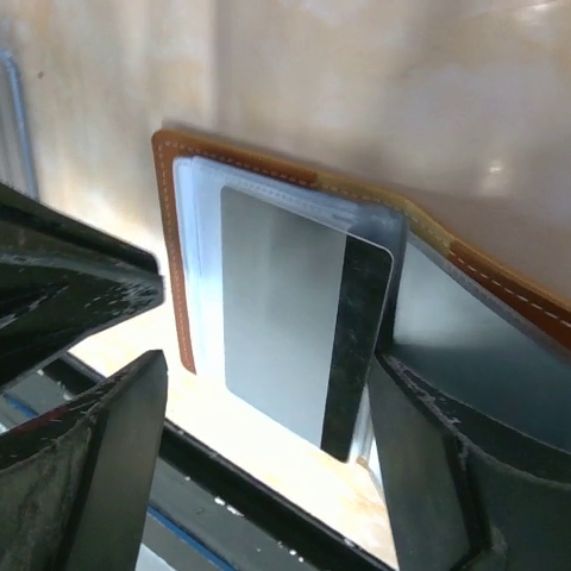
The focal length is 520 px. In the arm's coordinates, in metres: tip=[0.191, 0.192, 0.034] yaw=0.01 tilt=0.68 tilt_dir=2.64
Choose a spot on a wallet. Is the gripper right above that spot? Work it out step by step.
Wallet: pixel (324, 274)
Where the gripper would land: (301, 329)
Offset right in the picture ~ 0.007 m
Offset up in the picture ~ 0.023 m
Picture right, in the arm's axes = (cos(yaw), sin(yaw)) = (cos(0.01), sin(0.01)) = (1.000, 0.010)
Picture up, in the arm's axes = (-sin(yaw), cos(yaw)) = (-0.010, 1.000)
Move = offset right * picture right + offset up * picture up = 0.007 * (1.000, 0.010) + 0.023 * (-0.010, 1.000) = (0.007, 0.023) m
New position = tip + move = (0.191, 0.192) + (0.007, 0.023) = (0.198, 0.215) m
Length of the move = sqrt(0.007**2 + 0.023**2) = 0.024 m
Lined up (within 0.02 m)? 0.024 >= 0.02, so no
